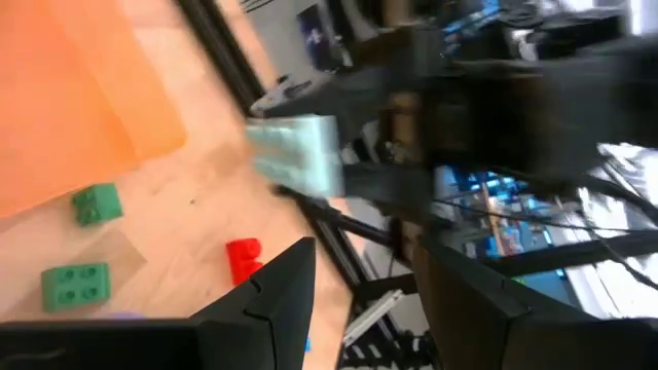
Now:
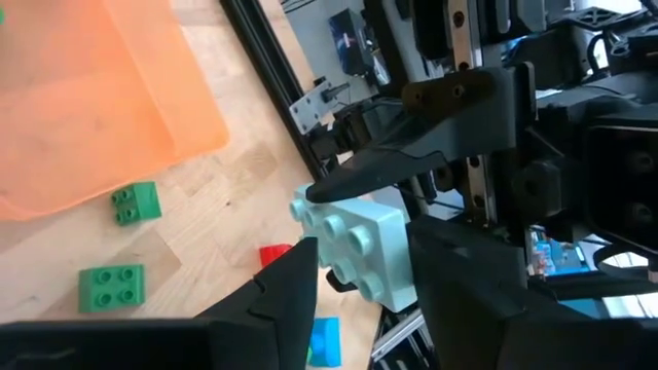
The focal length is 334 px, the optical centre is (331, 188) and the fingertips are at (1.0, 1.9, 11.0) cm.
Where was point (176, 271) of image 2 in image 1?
[141, 268]
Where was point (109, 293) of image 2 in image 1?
[73, 290]
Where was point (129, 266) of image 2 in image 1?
[92, 264]
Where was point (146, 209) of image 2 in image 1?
[107, 209]
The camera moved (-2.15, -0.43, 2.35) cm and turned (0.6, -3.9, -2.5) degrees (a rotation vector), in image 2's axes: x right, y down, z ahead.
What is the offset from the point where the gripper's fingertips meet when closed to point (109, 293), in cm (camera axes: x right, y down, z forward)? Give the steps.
Match in image 1: (73, 290)
Lens distortion: small
With the camera's turn undone = (73, 290) rotated by (-0.6, 3.9, 2.5) degrees = (103, 278)
Shift in y = 278 − 293 = -15 px
Pixels from centre = 278 − 188 = 90 px
Depth = (focal length × move down − pixels from centre × move ahead) ÷ shift = (334 × (-0.43) − 90 × 2.35) ÷ (-15) = (-143.62 − 211.5) ÷ (-15) = -355.12 ÷ (-15) = 23.7 cm
Right of the camera ≈ -16.0 cm
Down from the camera ≈ 7.6 cm
Offset = (right, down, depth) − fingertips = (-16.0, 7.6, 23.7) − (1.0, 1.9, 11.0) = (-17.0, 5.7, 12.7) cm
Would closing now pinch that exact spot? no
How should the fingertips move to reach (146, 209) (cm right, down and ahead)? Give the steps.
Match in image 1: (107, 209)
Lens distortion: small
With the camera's turn undone = (107, 209) rotated by (-0.6, 3.9, 2.5) degrees = (138, 203)
Shift in x = 138 − 146 = -8 px, too small to triangulate
Depth by eye ≈ 27.5 cm
Right of the camera ≈ -15.4 cm
Down from the camera ≈ 1.7 cm
Offset = (right, down, depth) − fingertips = (-15.4, 1.7, 27.5) − (1.0, 1.9, 11.0) = (-16.4, -0.2, 16.5) cm
Would closing now pinch that exact spot? no
